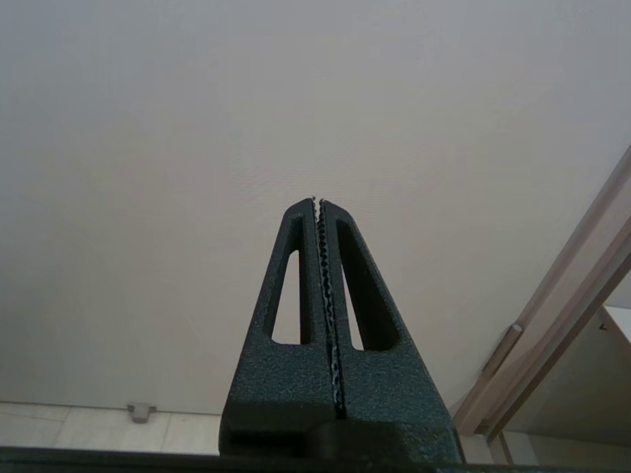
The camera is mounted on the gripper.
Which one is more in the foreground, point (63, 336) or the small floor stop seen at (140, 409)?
That would be point (63, 336).

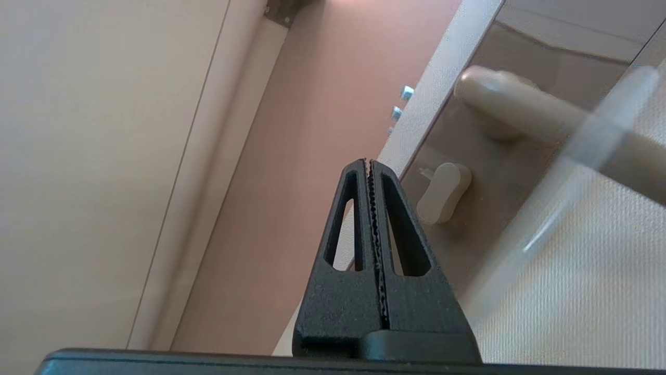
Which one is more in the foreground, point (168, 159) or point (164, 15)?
That would be point (164, 15).

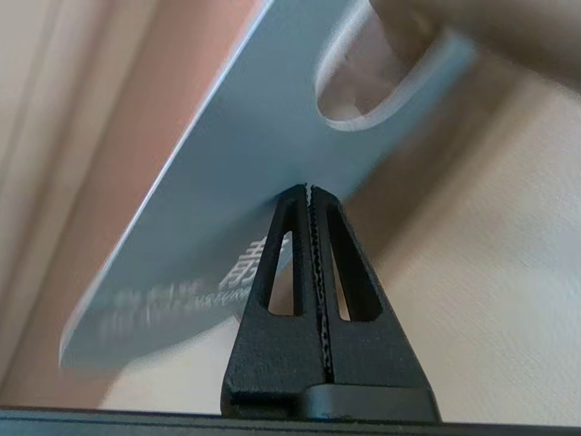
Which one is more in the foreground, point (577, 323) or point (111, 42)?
That would be point (577, 323).

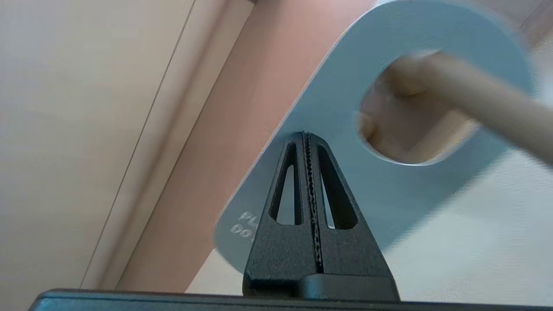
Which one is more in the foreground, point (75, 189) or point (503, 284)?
That would be point (503, 284).

